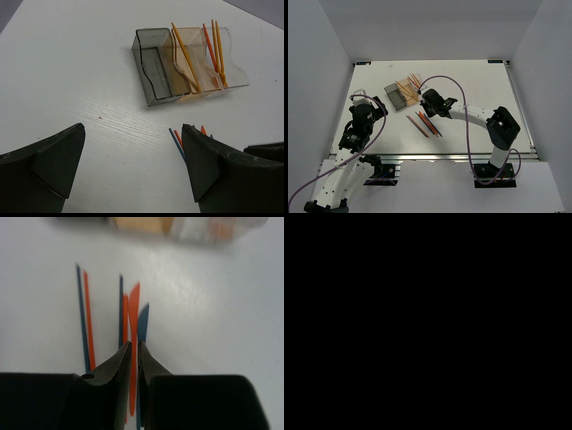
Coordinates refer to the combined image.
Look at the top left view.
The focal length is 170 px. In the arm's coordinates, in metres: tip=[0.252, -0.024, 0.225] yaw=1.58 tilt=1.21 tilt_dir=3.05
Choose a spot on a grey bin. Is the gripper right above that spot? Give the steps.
Grey bin: pixel (155, 66)
Where the gripper would land: (106, 148)
Error right in the image ≈ 0.106 m
Error up in the image ≈ 0.198 m
Image right, in the arm's axes = (cos(yaw), sin(yaw)) = (cos(1.58), sin(1.58)) = (-0.009, 1.000)
Image up, in the arm's axes = (-sin(yaw), cos(yaw)) = (-1.000, -0.009)
Move = error right × image right + error up × image up = 0.106 × (-0.009, 1.000) + 0.198 × (-1.000, -0.009) = (-0.199, 0.104) m
Target = tip + move = (0.252, -0.024) + (-0.199, 0.104) = (0.053, 0.080) m
Distance to move = √((-0.199)² + 0.104²) = 0.225 m
Lined up (within 0.02 m)? 0.225 ≥ 0.02, so no
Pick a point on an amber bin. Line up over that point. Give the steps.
Amber bin: pixel (195, 66)
Where the gripper would land: (106, 148)
Error right in the image ≈ 0.213 m
Error up in the image ≈ 0.212 m
Image right, in the arm's axes = (cos(yaw), sin(yaw)) = (cos(1.58), sin(1.58)) = (-0.009, 1.000)
Image up, in the arm's axes = (-sin(yaw), cos(yaw)) = (-1.000, -0.009)
Move = error right × image right + error up × image up = 0.213 × (-0.009, 1.000) + 0.212 × (-1.000, -0.009) = (-0.214, 0.211) m
Target = tip + move = (0.252, -0.024) + (-0.214, 0.211) = (0.038, 0.187) m
Distance to move = √((-0.214)² + 0.211²) = 0.301 m
Lined up to begin with (within 0.02 m)? 0.301 ≥ 0.02, so no
